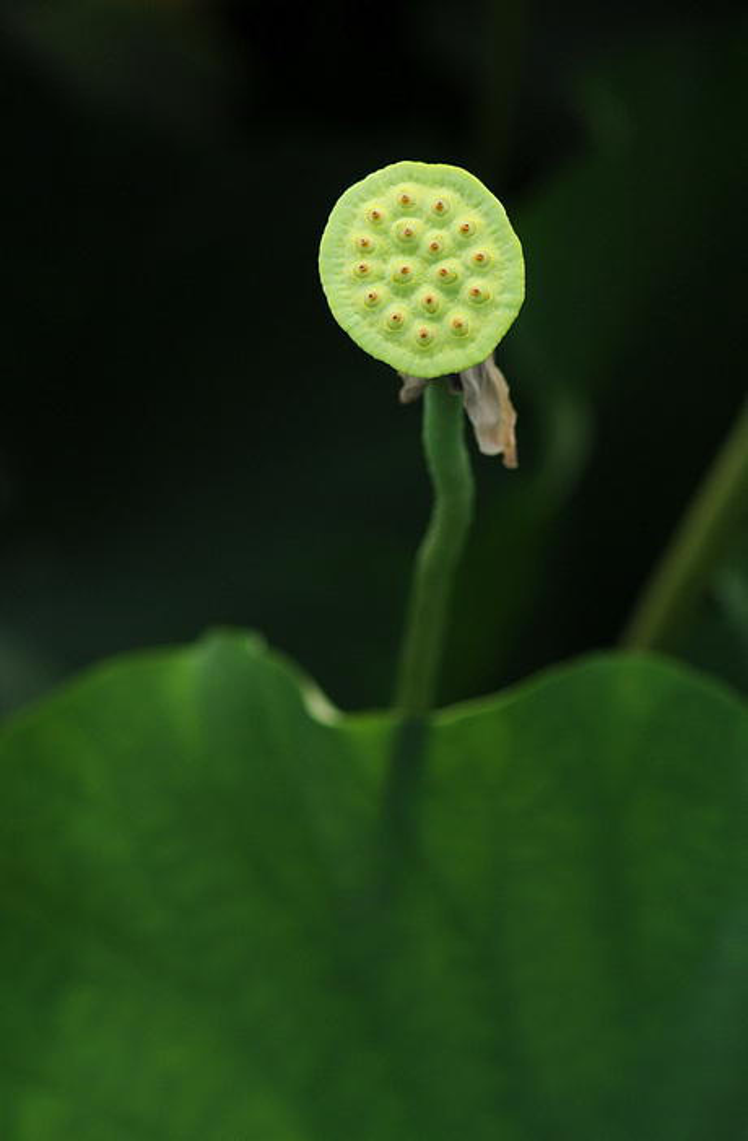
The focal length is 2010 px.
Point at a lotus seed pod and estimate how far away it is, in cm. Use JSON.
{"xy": [421, 268], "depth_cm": 57.3}
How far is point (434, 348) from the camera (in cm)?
55.7
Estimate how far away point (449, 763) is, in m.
0.748
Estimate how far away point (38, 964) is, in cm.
75.8
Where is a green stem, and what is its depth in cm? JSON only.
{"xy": [436, 550], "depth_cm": 65.7}
